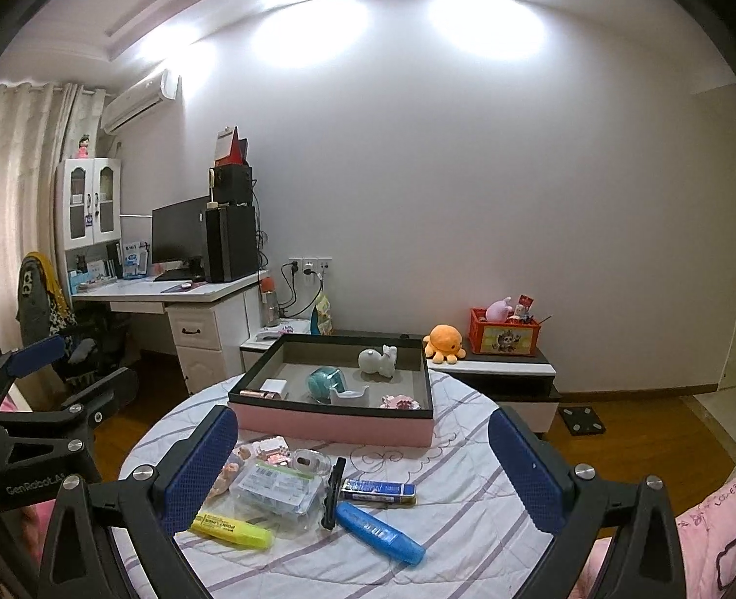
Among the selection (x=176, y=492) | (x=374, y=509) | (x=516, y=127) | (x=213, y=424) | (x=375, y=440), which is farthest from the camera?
(x=516, y=127)

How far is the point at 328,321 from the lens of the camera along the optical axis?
1498 millimetres

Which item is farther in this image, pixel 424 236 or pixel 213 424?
pixel 424 236

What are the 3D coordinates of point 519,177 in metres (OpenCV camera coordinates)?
(0.759, -0.626, 1.288)

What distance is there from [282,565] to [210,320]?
113.9 cm

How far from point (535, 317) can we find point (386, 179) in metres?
1.050

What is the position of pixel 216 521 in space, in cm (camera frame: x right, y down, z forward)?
(-14.8, 21.2, 20.4)

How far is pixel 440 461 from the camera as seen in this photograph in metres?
0.319

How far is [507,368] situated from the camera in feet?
3.806

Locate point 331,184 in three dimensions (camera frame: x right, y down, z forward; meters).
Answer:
(-0.180, -0.590, 1.457)

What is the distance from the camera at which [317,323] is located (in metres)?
1.437

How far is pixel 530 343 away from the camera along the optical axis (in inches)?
49.38

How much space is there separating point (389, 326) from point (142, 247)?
187.1cm

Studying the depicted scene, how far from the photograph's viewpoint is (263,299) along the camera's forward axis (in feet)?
4.972

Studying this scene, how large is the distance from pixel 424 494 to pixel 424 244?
50.99 inches

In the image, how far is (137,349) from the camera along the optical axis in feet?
6.634

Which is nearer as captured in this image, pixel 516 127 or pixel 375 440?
pixel 375 440

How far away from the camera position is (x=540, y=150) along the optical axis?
1.227m

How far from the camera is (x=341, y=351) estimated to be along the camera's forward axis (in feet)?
1.869

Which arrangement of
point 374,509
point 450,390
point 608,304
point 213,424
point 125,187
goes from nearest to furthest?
1. point 213,424
2. point 374,509
3. point 450,390
4. point 608,304
5. point 125,187

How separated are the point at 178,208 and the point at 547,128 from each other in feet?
6.893

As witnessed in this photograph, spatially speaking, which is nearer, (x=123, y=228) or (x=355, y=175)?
(x=355, y=175)

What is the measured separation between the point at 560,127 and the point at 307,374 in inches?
66.71
